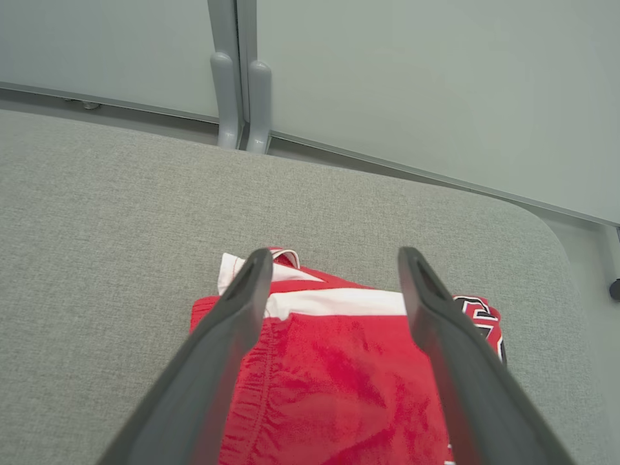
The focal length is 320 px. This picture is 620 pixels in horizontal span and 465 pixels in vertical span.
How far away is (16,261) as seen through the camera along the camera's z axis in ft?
0.81

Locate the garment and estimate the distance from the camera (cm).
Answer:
(336, 381), 17.4 cm

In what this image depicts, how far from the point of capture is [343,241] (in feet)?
0.97

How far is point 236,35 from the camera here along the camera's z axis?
52.6cm

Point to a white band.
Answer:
(336, 301)

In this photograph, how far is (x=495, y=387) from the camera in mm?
62

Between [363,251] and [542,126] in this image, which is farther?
[542,126]

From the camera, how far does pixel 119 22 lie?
51.8cm

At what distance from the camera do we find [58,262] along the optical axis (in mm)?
251

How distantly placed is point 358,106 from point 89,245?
0.52 m

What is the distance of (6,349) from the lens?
0.717ft

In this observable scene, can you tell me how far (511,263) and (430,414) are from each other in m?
0.21

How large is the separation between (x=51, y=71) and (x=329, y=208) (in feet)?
2.23

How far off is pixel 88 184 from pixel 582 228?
999mm

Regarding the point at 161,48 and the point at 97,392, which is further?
the point at 161,48

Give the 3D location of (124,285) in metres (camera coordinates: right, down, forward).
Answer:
(-0.143, 0.041, 0.249)

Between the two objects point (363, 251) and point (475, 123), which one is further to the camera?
point (475, 123)

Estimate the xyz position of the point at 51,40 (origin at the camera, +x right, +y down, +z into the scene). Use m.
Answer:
(-0.461, -0.342, 0.559)

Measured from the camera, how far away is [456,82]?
54.1 cm
